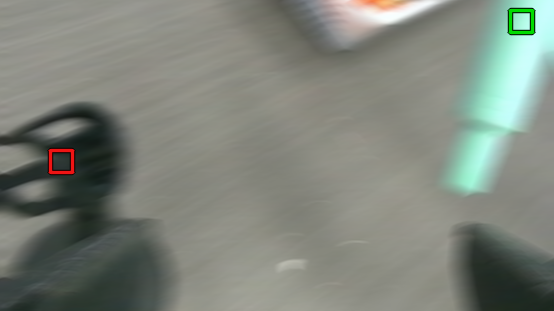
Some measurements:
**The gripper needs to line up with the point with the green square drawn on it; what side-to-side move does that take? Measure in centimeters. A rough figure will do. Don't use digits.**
Right: ten centimetres

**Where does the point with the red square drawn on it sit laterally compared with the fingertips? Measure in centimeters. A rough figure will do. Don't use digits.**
Left: ten centimetres

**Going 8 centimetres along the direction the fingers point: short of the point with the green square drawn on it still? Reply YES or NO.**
YES

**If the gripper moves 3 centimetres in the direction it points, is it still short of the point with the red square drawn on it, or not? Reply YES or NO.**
YES

